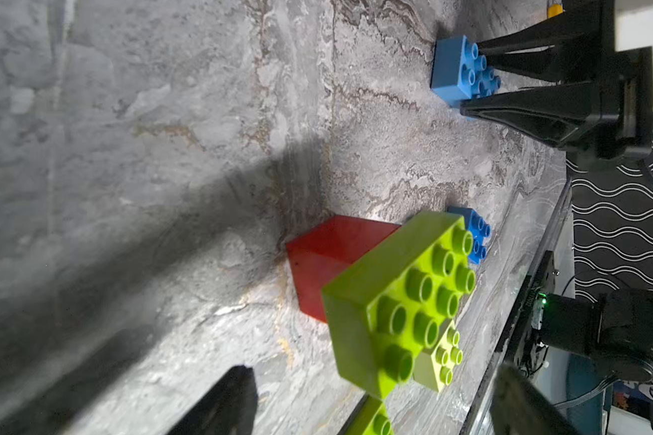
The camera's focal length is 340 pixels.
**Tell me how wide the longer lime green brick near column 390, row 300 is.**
0.037 m

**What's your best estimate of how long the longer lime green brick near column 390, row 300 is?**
0.062 m

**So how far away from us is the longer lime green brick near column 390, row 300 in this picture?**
0.099 m

